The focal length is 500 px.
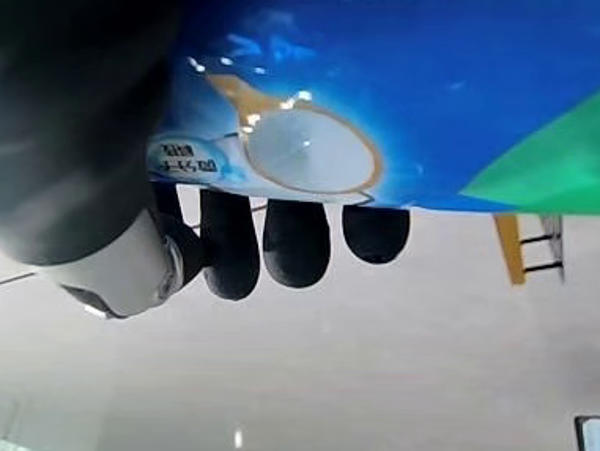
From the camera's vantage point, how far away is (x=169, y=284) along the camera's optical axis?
11.2 centimetres

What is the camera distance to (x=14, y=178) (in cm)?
7.1

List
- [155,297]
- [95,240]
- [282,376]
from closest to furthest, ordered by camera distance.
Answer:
[95,240] → [155,297] → [282,376]

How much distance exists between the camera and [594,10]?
0.253 ft

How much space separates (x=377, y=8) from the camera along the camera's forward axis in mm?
94

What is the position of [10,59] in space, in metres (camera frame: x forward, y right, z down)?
(0.058, -0.036, -0.020)

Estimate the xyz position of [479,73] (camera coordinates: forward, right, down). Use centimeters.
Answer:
(10.0, 3.4, -2.9)

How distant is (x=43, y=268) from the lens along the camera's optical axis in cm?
8.9

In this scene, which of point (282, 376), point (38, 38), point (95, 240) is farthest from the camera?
point (282, 376)

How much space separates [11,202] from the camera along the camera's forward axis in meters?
0.07

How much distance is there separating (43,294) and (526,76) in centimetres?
91.1

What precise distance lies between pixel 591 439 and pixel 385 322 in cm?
36.0

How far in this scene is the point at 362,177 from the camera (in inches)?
4.30

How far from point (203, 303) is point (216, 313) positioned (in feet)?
0.11

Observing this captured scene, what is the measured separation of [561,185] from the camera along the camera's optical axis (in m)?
0.10

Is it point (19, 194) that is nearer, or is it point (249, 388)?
point (19, 194)

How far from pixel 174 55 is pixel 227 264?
0.09 metres

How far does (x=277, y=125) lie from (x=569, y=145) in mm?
51

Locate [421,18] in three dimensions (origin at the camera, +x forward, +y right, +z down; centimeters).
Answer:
(9.3, 2.2, -3.7)

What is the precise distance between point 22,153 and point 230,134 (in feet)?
0.14

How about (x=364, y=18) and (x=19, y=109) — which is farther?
(x=364, y=18)

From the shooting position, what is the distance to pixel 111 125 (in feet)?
0.25

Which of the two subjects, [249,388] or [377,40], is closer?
[377,40]
